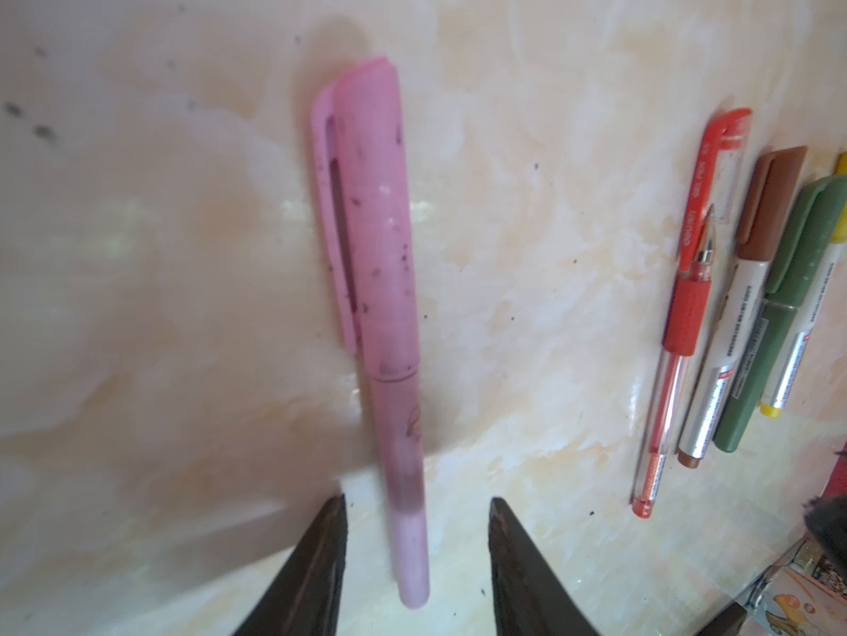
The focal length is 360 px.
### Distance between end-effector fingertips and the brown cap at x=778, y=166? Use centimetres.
That's about 18.2 cm.

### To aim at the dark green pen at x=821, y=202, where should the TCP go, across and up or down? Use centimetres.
Translate 18.9 cm to the right and 5.6 cm up.

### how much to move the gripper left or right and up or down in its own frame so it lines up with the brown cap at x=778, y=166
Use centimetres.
To center the brown cap at x=778, y=166 on the tool axis, the gripper moves 14.4 cm to the right and 7.2 cm up.

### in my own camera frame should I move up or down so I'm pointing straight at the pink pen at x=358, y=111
Up from the camera's view.

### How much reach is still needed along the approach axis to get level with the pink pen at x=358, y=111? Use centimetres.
I'd say 1.1 cm.

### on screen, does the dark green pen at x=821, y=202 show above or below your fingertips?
The dark green pen at x=821, y=202 appears above the fingertips in the image.

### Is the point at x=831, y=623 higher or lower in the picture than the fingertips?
In the picture, the point at x=831, y=623 appears lower than the fingertips.

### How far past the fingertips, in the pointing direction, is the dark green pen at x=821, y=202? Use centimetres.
10.4 cm in the pointing direction.

